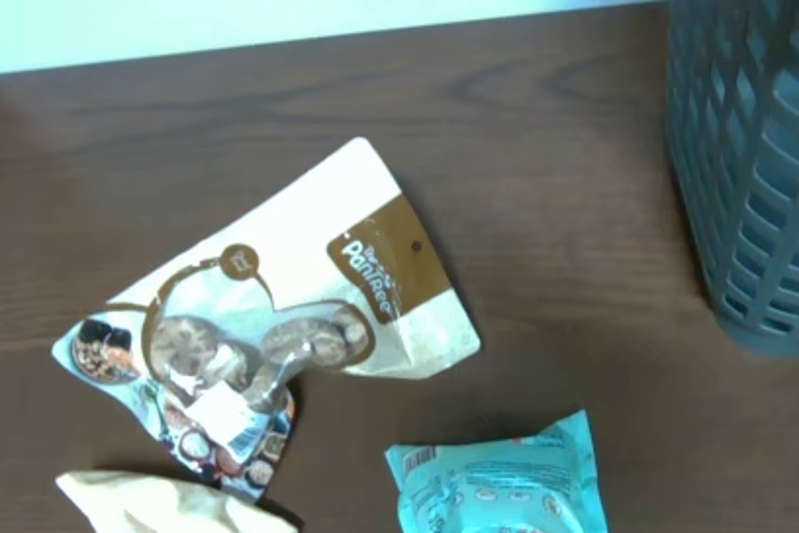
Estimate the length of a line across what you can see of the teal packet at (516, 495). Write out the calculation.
Physical size ~ 11.0 cm
Endpoints: (401, 516), (595, 481)
Apparent size = sqrt((595 - 401)**2 + (516 - 481)**2) = 197 px
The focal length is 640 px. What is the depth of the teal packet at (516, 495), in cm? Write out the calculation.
Depth = focal length * physical size / apparent size = 640 * 11.0 / 197 = 35.7 cm
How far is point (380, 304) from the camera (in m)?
0.42
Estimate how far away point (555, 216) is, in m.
0.48
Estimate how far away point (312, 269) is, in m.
0.42
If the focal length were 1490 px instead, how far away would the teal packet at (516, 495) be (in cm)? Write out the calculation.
Depth = focal length * physical size / apparent size = 1490 * 11.0 / 197 = 83.2 cm
